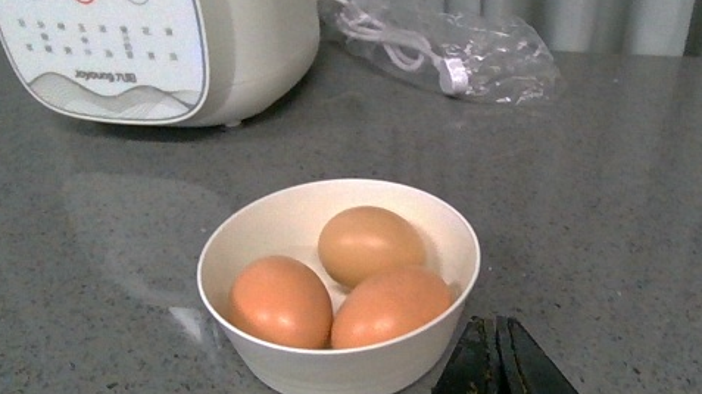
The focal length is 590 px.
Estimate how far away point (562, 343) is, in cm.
27.3
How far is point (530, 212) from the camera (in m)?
0.369
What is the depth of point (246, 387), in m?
0.248
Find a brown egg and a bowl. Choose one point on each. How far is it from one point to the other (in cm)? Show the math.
Brown egg: pixel (278, 299), depth ≈ 23.4 cm
Bowl: pixel (281, 224), depth ≈ 28.9 cm
Gap in the image plane ≈ 3.1 cm
Depth gap = 28.9 - 23.4 = 5.5 cm
Straight-line distance = √(gap in the image plane² + depth gap²) = √(3.1² + 5.5²) = 6.3 cm
